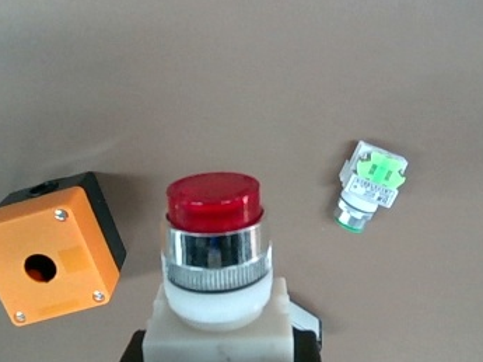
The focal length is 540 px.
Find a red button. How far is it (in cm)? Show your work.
Position in the image: (213, 201)
Endpoints: (168, 202), (259, 202)
Apparent size = 259 − 168 = 91 px
Real size ≈ 2.2 cm
Depth = focal length × real size / apparent size = 540 × 2.2 / 91 = 13.1 cm
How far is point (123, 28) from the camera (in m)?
0.374
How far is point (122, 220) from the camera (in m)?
0.421
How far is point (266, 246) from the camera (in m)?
0.137
